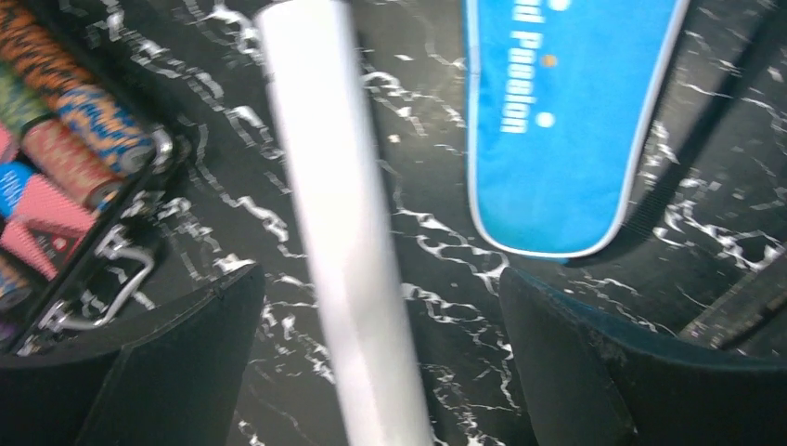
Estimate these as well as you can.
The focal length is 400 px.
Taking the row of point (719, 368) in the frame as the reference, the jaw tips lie above it.
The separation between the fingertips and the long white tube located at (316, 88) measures 156 millimeters.
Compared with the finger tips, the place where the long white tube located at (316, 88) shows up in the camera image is higher.
